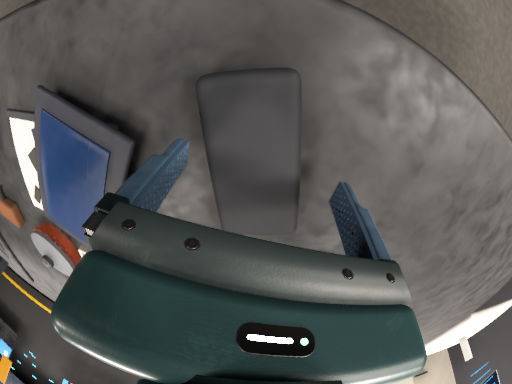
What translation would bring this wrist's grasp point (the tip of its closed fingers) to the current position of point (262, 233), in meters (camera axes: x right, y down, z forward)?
(0.000, 0.051, 0.038)

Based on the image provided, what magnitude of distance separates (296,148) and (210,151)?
0.060 m

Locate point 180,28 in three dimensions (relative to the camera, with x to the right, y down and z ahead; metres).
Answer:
(-0.057, -0.122, 0.122)

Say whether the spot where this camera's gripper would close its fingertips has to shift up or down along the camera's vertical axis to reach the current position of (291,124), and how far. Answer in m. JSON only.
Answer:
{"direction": "up", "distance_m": 0.029}

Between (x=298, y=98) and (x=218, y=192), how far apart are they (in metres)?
0.092

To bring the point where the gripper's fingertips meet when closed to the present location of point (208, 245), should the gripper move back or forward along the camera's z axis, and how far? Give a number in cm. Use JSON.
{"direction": "back", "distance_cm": 9.2}

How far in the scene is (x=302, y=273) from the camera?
0.197 feet

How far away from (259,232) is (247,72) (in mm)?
130

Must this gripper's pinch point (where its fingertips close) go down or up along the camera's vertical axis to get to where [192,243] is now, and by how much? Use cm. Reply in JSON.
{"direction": "down", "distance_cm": 2.9}

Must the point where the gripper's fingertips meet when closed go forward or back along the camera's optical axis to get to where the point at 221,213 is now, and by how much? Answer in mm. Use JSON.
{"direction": "forward", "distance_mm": 28}

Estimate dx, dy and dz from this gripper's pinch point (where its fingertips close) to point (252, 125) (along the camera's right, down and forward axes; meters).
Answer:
(-0.008, -0.029, -0.016)

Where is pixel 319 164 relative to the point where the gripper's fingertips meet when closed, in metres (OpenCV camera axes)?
(0.049, -0.010, 0.029)

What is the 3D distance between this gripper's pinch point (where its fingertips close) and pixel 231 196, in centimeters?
3.5

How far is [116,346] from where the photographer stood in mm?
30

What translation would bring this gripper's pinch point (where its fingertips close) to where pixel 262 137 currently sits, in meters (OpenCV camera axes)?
(-0.001, -0.022, -0.012)

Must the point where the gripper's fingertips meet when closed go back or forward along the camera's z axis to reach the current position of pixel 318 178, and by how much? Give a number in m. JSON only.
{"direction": "forward", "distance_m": 0.036}

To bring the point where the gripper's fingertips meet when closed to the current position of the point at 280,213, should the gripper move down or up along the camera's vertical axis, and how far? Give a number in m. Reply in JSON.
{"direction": "down", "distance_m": 0.032}

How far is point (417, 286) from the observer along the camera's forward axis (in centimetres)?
29.7

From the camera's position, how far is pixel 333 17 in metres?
0.112

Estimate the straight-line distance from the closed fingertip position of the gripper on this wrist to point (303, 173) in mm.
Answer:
50
